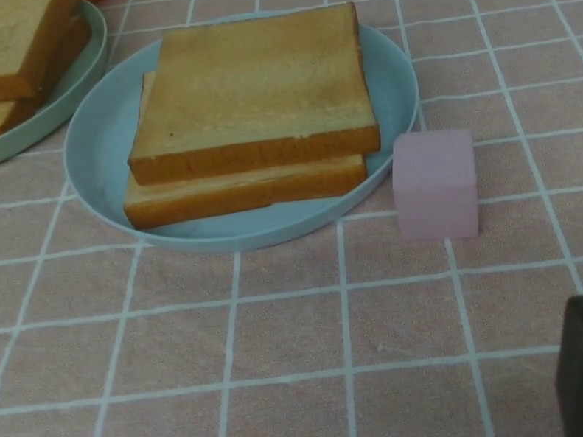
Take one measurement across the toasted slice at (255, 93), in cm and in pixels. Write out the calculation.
Real span ≈ 12.4 cm
Edge pixels: (145, 110), (364, 77)
Apparent span = √((364 − 145)² + (110 − 77)²) = 221 px
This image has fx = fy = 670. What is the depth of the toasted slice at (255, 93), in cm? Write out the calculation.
Depth = focal length × real span / apparent span = 670 × 12.4 / 221 = 37.6 cm
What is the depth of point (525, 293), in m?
0.312
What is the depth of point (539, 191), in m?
0.354
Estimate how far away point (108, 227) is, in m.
0.379
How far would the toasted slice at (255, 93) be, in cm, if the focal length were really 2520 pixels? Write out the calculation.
Depth = focal length × real span / apparent span = 2520 × 12.4 / 221 = 141.4 cm
